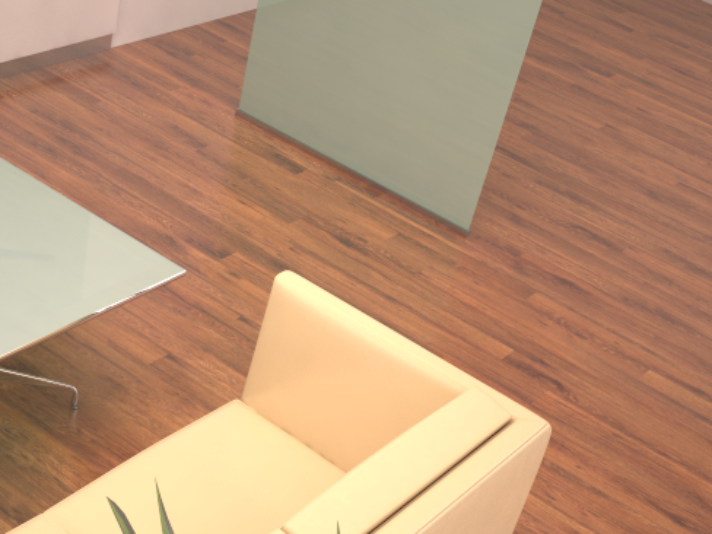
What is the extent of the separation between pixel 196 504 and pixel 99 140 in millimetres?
2853

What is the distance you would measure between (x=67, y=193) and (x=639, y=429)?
2.44 meters

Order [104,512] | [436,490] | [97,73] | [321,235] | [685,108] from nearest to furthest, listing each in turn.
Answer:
[436,490], [104,512], [321,235], [97,73], [685,108]

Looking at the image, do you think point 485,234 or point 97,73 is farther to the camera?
point 97,73

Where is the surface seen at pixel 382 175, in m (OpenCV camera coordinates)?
(0.12, -0.40, 5.88)

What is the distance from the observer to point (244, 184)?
568 cm

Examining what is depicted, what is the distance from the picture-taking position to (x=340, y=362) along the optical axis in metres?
3.45

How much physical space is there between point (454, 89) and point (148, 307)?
1676 mm

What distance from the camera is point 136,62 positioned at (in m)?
6.52

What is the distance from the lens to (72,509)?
3.11 m

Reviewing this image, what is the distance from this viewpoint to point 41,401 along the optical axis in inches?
161

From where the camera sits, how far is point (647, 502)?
4.37 m

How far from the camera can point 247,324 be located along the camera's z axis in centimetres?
475

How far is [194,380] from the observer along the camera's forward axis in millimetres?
4383

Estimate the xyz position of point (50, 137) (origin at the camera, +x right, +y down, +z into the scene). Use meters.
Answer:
(-1.32, -0.56, 5.64)

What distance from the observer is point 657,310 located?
18.2 feet

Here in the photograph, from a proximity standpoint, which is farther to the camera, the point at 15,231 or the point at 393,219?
the point at 393,219

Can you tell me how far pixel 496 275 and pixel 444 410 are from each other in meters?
2.44

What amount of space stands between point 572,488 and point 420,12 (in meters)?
2.19

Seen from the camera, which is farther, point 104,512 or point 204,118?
point 204,118

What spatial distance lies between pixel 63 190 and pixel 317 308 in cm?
216

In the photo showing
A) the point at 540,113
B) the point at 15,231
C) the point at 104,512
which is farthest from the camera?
the point at 540,113

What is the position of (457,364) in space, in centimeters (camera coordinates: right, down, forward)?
(38, 36, 483)
